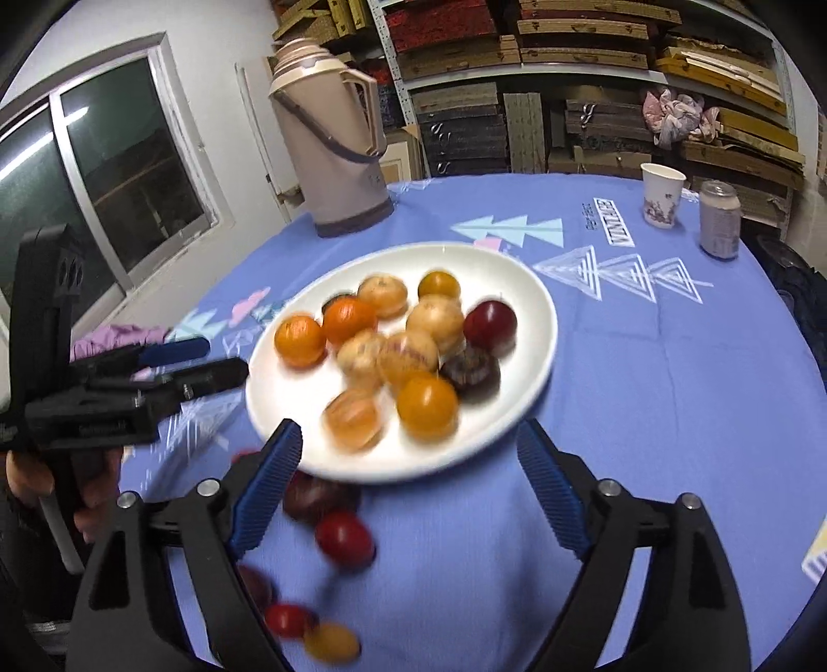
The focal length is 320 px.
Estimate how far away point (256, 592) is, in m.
0.120
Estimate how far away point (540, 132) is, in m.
1.053
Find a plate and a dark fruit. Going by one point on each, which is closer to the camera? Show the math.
Plate: pixel (279, 393), depth ≈ 25.4 cm
Dark fruit: pixel (472, 369), depth ≈ 20.1 cm
Depths: 20.1 < 25.4
Answer: dark fruit
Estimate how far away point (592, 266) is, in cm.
30.1
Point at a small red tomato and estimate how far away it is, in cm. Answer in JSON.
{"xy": [342, 537], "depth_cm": 14.1}
